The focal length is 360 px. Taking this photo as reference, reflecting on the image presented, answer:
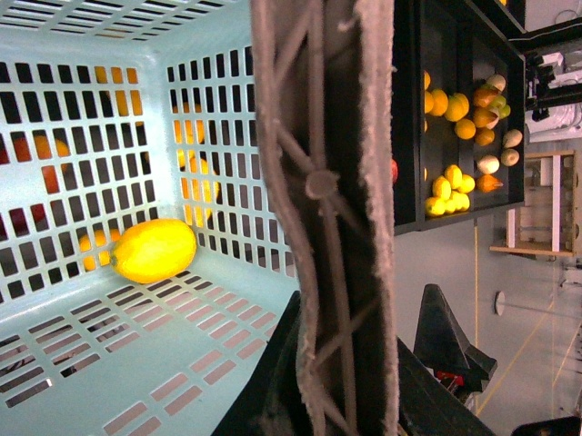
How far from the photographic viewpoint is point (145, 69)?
1.031ft

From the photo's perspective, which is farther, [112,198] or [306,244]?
[112,198]

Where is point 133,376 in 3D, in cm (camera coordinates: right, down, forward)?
(-10.4, 10.2, 23.8)

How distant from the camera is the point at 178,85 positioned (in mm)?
312

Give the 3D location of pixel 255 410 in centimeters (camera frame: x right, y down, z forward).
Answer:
(-0.6, 3.5, 6.7)

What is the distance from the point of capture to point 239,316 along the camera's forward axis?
0.295 metres

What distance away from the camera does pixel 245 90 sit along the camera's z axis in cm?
27.2

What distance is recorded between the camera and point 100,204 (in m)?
0.305

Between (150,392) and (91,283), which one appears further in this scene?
(91,283)

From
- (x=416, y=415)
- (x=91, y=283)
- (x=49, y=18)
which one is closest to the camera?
(x=416, y=415)

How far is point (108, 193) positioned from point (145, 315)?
0.364ft

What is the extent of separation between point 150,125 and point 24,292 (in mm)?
171

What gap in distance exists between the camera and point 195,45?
0.289 meters

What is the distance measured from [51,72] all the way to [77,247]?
0.452ft

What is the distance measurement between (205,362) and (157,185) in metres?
0.173

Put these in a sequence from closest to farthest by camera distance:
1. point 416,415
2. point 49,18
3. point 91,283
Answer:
point 416,415
point 49,18
point 91,283

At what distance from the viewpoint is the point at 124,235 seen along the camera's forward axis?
0.315m

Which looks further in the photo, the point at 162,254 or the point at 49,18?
the point at 162,254

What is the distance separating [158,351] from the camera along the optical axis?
0.853 ft

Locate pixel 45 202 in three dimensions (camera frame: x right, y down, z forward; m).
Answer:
(-0.186, -0.016, 0.273)

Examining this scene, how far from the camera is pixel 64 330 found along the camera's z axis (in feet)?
0.899
